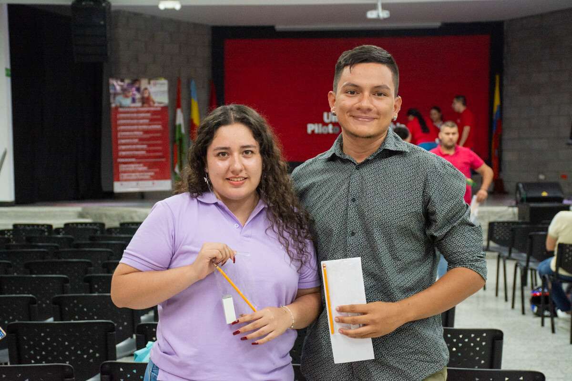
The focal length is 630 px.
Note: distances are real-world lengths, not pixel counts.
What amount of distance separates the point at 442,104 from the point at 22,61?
858 cm

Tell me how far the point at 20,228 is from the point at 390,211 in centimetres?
696

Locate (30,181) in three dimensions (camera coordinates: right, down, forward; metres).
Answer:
(-4.97, -0.17, 12.25)

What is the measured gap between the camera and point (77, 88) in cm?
1299

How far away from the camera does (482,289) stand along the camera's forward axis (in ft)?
23.2

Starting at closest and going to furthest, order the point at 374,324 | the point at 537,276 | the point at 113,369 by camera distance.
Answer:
the point at 374,324, the point at 113,369, the point at 537,276

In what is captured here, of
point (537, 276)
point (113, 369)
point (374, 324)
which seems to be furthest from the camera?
point (537, 276)

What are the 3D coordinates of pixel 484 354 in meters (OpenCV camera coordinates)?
(0.80, 0.66, 2.55)

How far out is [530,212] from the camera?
870cm

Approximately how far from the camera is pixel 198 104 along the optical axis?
1395cm

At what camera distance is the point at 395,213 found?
5.51 ft

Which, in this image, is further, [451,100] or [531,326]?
[451,100]

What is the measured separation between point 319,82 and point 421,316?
41.6 feet

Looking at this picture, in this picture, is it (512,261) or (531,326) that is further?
(512,261)

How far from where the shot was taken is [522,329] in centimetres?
540

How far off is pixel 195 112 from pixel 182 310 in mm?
12026

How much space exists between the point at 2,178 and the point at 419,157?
10482 mm

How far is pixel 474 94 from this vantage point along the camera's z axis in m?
13.6

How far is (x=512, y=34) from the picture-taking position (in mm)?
13484

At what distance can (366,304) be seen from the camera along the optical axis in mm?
1577

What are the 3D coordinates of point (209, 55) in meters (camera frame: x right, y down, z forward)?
(-1.69, -2.98, 13.94)

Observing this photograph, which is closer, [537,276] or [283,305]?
[283,305]

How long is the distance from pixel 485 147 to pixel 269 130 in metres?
12.8
